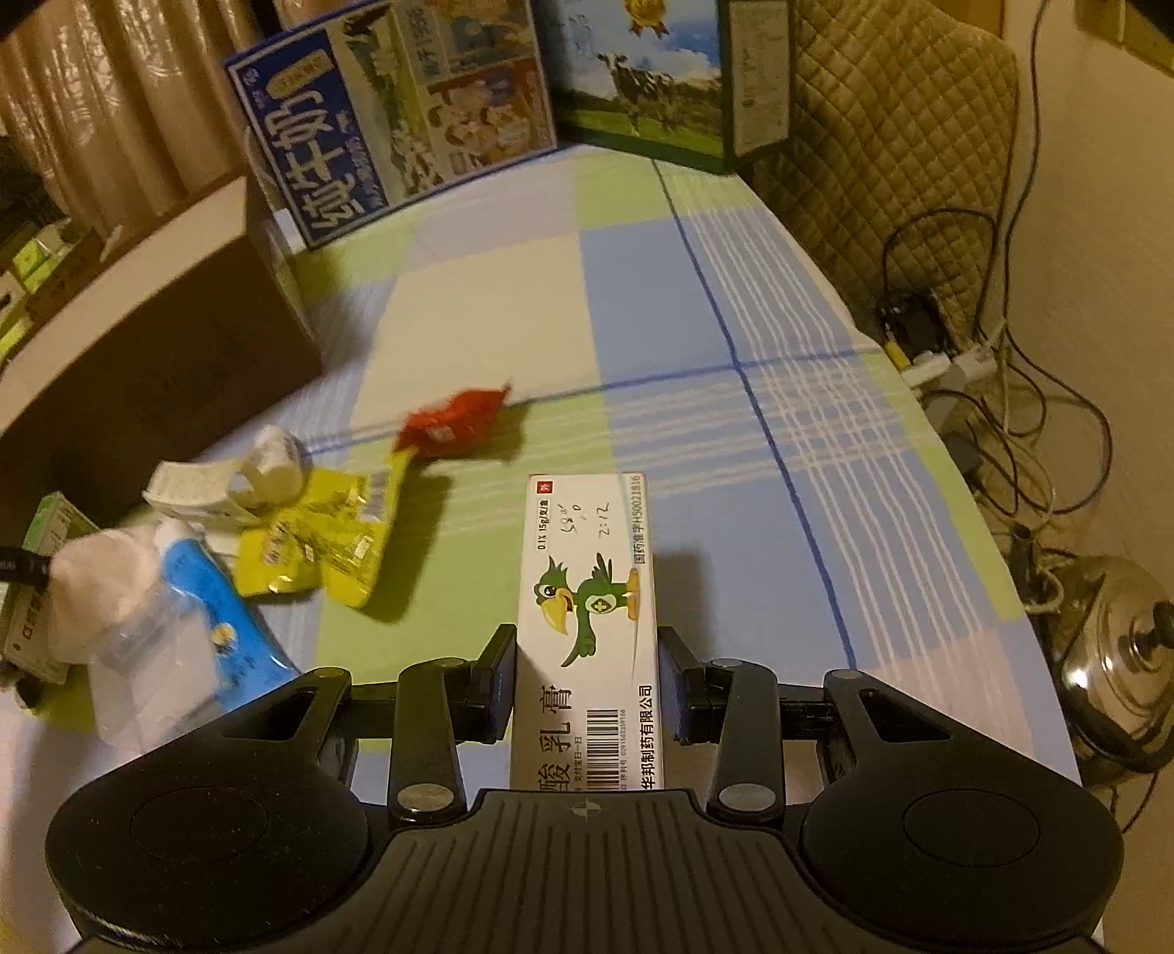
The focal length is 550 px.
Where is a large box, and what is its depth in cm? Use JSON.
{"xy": [585, 684], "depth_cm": 12.6}
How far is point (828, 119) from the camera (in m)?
0.462
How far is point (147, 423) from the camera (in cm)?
27.1
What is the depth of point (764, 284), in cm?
31.9
